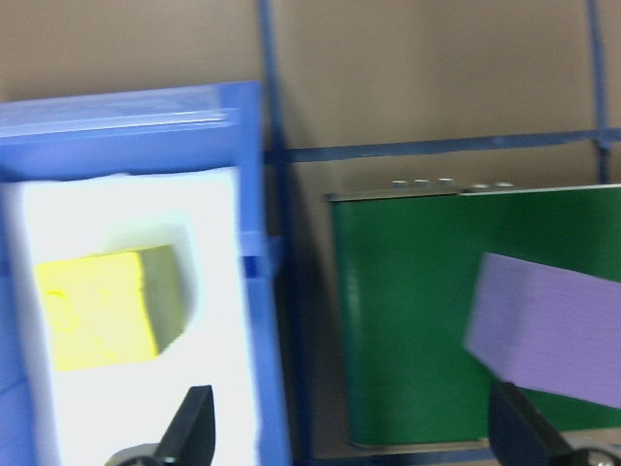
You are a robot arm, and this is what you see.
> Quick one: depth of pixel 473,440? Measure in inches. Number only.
10.7
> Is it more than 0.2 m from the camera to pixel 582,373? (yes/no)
Yes
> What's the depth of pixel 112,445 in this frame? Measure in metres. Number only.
0.312
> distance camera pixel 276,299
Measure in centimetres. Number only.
33.8
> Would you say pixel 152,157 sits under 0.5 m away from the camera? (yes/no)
Yes
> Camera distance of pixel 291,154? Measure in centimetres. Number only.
33.4
